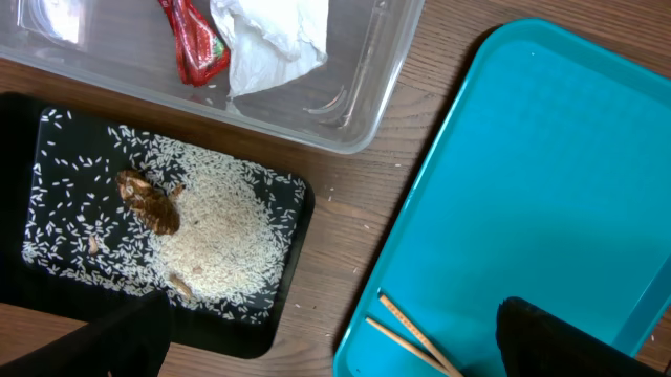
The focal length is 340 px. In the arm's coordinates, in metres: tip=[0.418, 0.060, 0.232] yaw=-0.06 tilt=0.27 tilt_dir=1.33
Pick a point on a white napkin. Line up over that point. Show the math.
White napkin: at (271, 29)
Where the gripper would land: (323, 177)
Offset right in the picture ~ -0.041 m
Offset up in the picture ~ 0.123 m
Picture right, in the arm's axes = (cos(yaw), sin(yaw)) = (cos(-0.06), sin(-0.06)) = (0.998, -0.060)
Picture up, in the arm's axes = (-sin(yaw), cos(yaw)) = (0.060, 0.998)
Move = offset right * picture right + offset up * picture up = -0.041 * (0.998, -0.060) + 0.123 * (0.060, 0.998) = (-0.034, 0.125) m
Target = tip + move = (0.418, 0.060) + (-0.034, 0.125) = (0.384, 0.185) m
Length of the move = sqrt((-0.034)**2 + 0.125**2) = 0.130 m
Lined up before moving (within 0.02 m)? 0.130 >= 0.02, so no
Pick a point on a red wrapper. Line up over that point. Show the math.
Red wrapper: at (203, 53)
Where the gripper would land: (323, 177)
Offset right in the picture ~ -0.098 m
Offset up in the picture ~ 0.106 m
Picture right, in the arm's axes = (cos(yaw), sin(yaw)) = (cos(-0.06), sin(-0.06)) = (0.998, -0.060)
Picture up, in the arm's axes = (-sin(yaw), cos(yaw)) = (0.060, 0.998)
Move = offset right * picture right + offset up * picture up = -0.098 * (0.998, -0.060) + 0.106 * (0.060, 0.998) = (-0.091, 0.112) m
Target = tip + move = (0.418, 0.060) + (-0.091, 0.112) = (0.327, 0.172) m
Length of the move = sqrt((-0.091)**2 + 0.112**2) = 0.144 m
Lined up before moving (within 0.02 m)? 0.144 >= 0.02, so no
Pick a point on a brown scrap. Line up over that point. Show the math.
Brown scrap: at (152, 207)
Where the gripper would land: (323, 177)
Offset right in the picture ~ -0.154 m
Offset up in the picture ~ -0.024 m
Picture right, in the arm's axes = (cos(yaw), sin(yaw)) = (cos(-0.06), sin(-0.06)) = (0.998, -0.060)
Picture up, in the arm's axes = (-sin(yaw), cos(yaw)) = (0.060, 0.998)
Move = offset right * picture right + offset up * picture up = -0.154 * (0.998, -0.060) + (-0.024) * (0.060, 0.998) = (-0.155, -0.015) m
Target = tip + move = (0.418, 0.060) + (-0.155, -0.015) = (0.263, 0.045) m
Length of the move = sqrt((-0.155)**2 + (-0.015)**2) = 0.156 m
Lined up before moving (within 0.02 m)? 0.156 >= 0.02, so no
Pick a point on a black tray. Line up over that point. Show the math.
Black tray: at (43, 292)
Where the gripper would land: (323, 177)
Offset right in the picture ~ -0.274 m
Offset up in the picture ~ -0.114 m
Picture right, in the arm's axes = (cos(yaw), sin(yaw)) = (cos(-0.06), sin(-0.06)) = (0.998, -0.060)
Picture up, in the arm's axes = (-sin(yaw), cos(yaw)) = (0.060, 0.998)
Move = offset right * picture right + offset up * picture up = -0.274 * (0.998, -0.060) + (-0.114) * (0.060, 0.998) = (-0.280, -0.097) m
Target = tip + move = (0.418, 0.060) + (-0.280, -0.097) = (0.138, -0.037) m
Length of the move = sqrt((-0.280)**2 + (-0.097)**2) = 0.296 m
Lined up before moving (within 0.02 m)? 0.296 >= 0.02, so no
